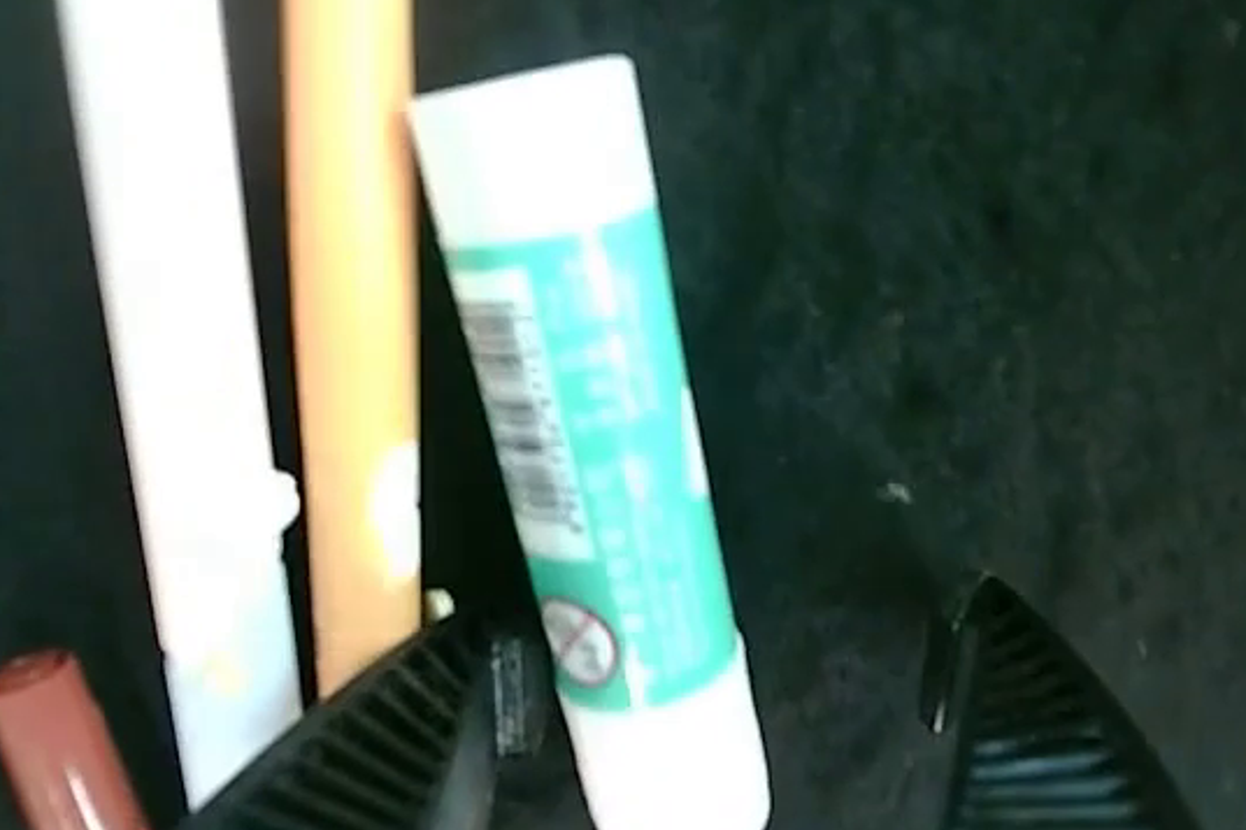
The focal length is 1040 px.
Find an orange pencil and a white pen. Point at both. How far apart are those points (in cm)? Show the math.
Orange pencil: at (347, 287), depth ≈ 11.3 cm
White pen: at (180, 352), depth ≈ 11.4 cm
Offset in the image plane ≈ 2.0 cm
Depth offset = 11.4 - 11.3 = 0.1 cm
Distance = √(offset in the image plane² + depth offset²) = √(2.0² + 0.1²) = 2.0 cm
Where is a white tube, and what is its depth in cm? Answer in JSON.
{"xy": [593, 473], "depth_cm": 11.1}
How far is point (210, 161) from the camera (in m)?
0.109
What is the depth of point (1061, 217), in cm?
13.0
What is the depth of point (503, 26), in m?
0.114
